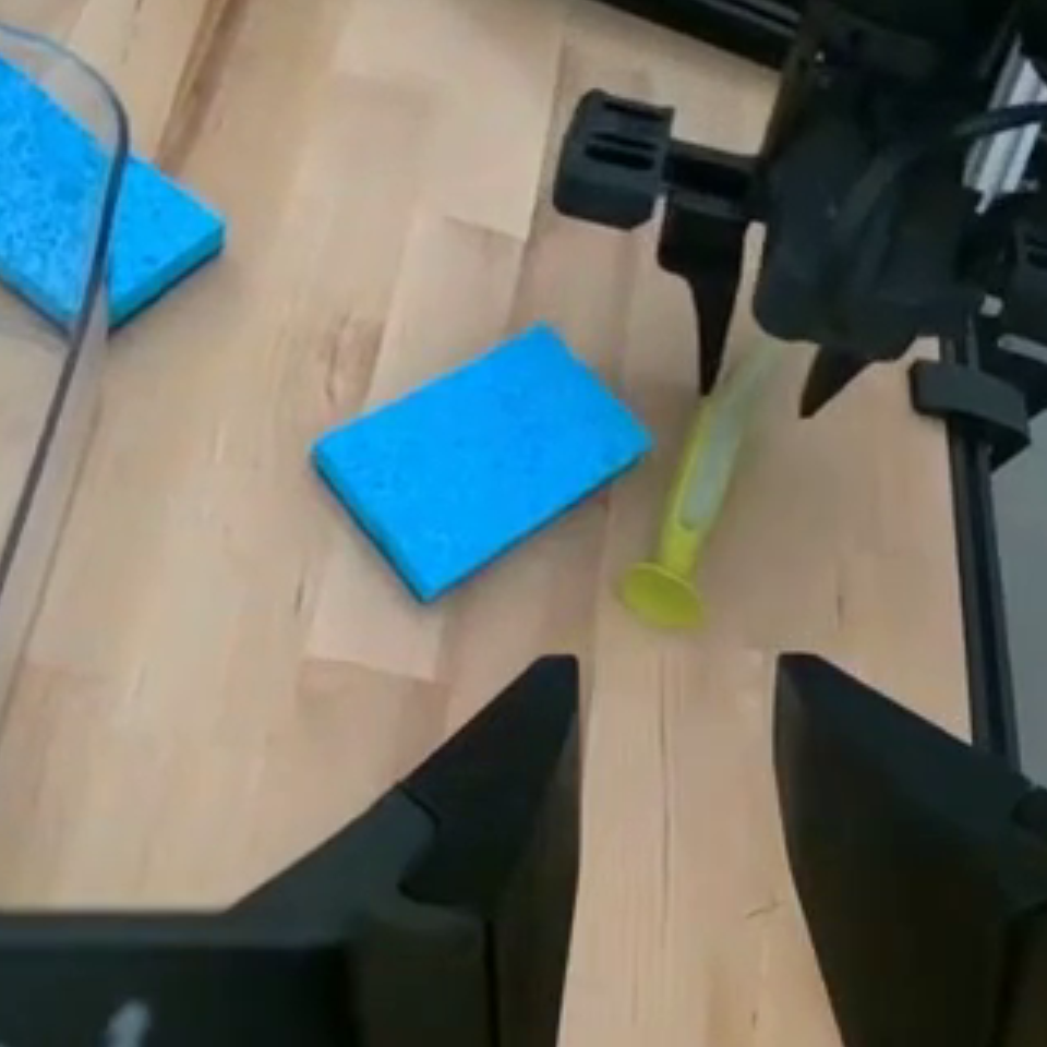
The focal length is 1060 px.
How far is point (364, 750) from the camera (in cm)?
31.3
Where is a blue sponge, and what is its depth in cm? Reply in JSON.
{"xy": [459, 466], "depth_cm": 35.0}
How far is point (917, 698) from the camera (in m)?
0.39
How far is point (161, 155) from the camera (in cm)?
38.3
